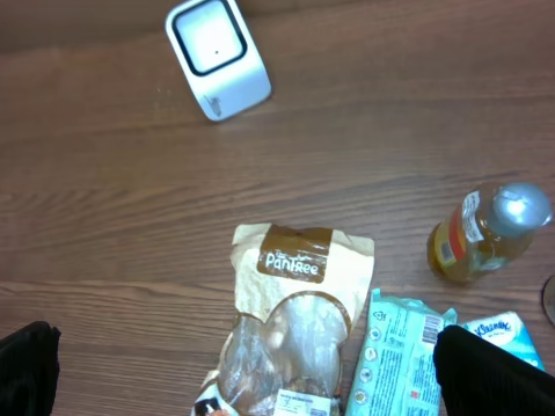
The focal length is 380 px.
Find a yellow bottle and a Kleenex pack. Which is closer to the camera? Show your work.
Yellow bottle: at (482, 238), depth ≈ 25.6 cm
Kleenex pack: at (503, 329), depth ≈ 32.4 cm
Comparison: 25.6 < 32.4
Closer to the camera: yellow bottle
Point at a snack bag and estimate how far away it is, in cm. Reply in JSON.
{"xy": [304, 269], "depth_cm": 38.0}
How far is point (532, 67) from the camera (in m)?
0.415
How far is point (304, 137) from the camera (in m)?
0.453
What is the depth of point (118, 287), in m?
0.447
